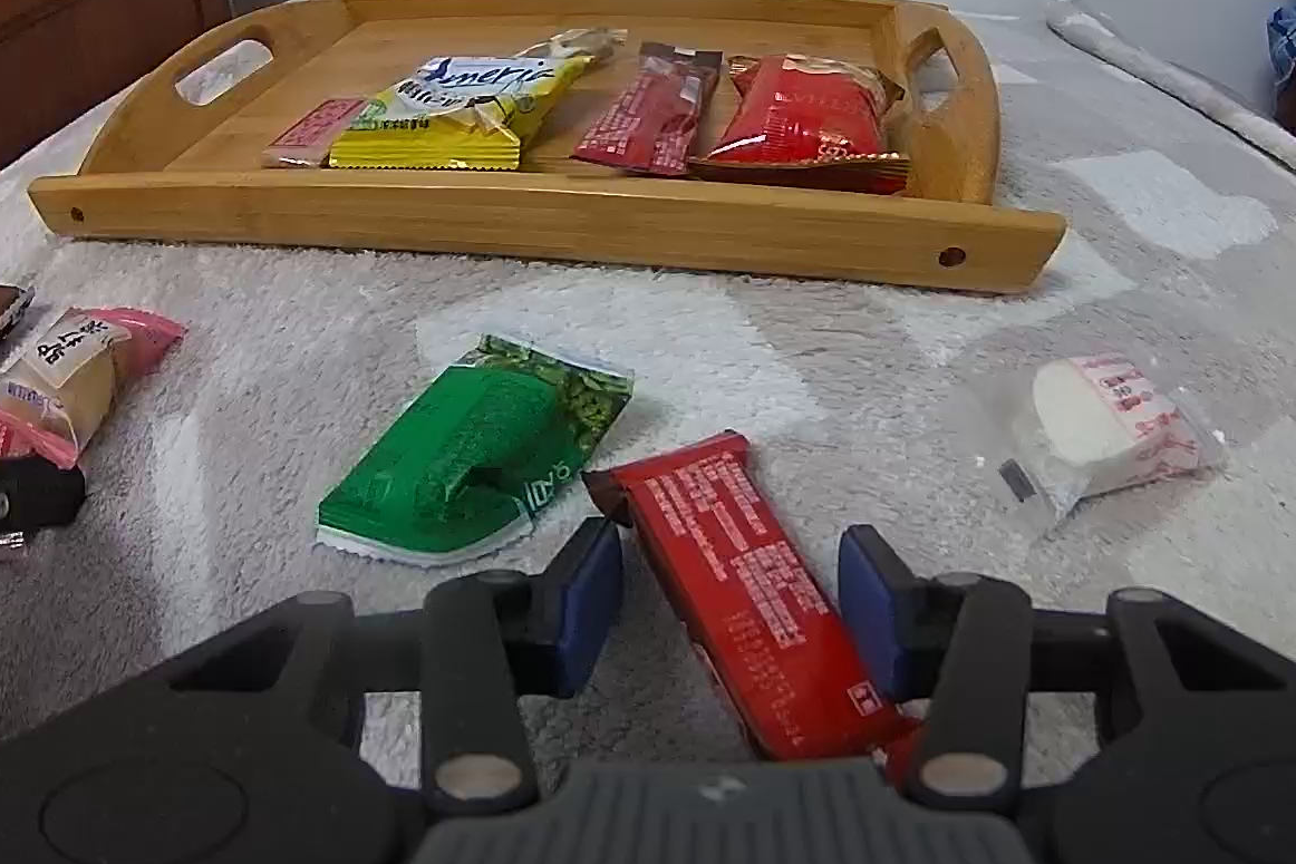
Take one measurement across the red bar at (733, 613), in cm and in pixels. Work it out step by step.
Real span ≈ 2.5 cm
Endpoints: (693, 636), (809, 571)
Span in pixels = sqrt((809 - 693)^2 + (636 - 571)^2) = 133 px
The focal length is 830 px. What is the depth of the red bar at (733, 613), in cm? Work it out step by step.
Depth = focal length * real span / span in pixels = 830 * 2.5 / 133 = 15.6 cm
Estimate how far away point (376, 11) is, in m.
0.44
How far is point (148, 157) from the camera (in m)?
0.28
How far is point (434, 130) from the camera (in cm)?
26.5
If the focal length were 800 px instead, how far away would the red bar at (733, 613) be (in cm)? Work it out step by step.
Depth = focal length * real span / span in pixels = 800 * 2.5 / 133 = 15.0 cm
